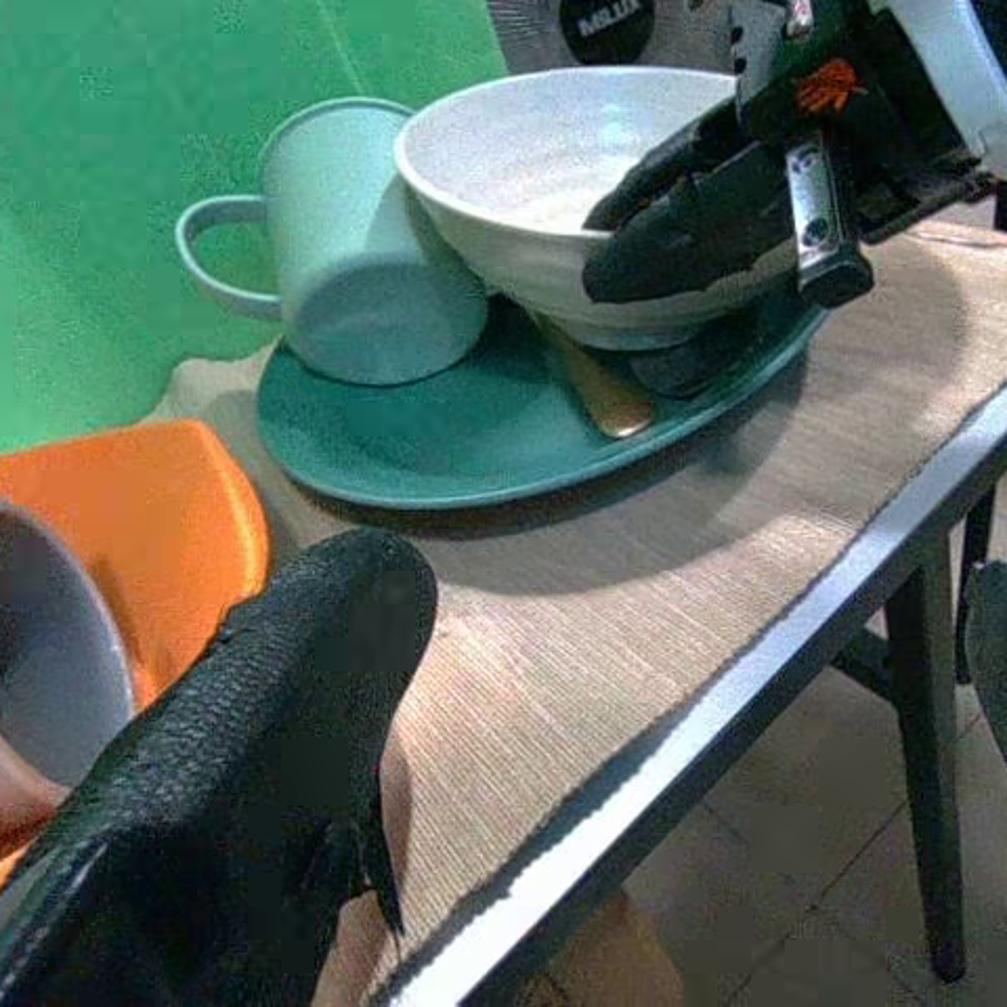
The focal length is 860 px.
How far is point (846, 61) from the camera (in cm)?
15.9
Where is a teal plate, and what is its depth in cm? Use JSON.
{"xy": [487, 431], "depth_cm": 29.5}
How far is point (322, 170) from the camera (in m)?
0.29
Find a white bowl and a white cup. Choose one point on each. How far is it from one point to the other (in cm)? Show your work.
White bowl: pixel (512, 158), depth ≈ 31.7 cm
White cup: pixel (380, 305), depth ≈ 29.0 cm
Gap across the image ≈ 7.4 cm
Depth gap = 31.7 - 29.0 = 2.7 cm
Total distance = sqrt(gap across the image^2 + depth gap^2) = sqrt(7.4^2 + 2.7^2) = 7.9 cm
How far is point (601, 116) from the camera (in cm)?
33.2
